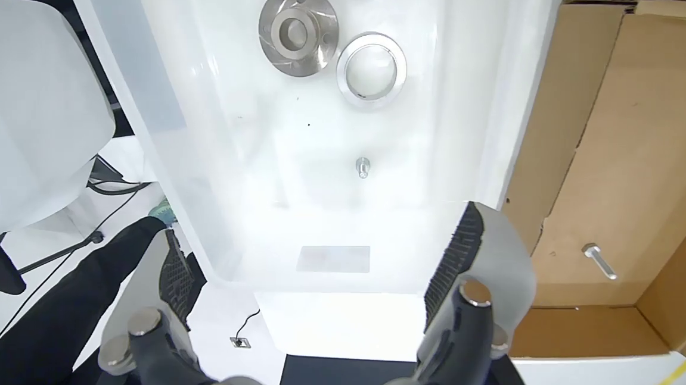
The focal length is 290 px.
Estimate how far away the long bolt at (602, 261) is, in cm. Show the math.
Actual size ≈ 3.9 cm
Edges: (585, 244), (617, 276)
Size in the image = √((617 - 585)² + (276 - 244)²) = 45 px
Depth = focal length · actual size / size in the image = 290 · 3.9 / 45 = 25.1 cm
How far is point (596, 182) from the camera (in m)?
0.240
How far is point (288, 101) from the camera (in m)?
0.230
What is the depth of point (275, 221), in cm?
30.7
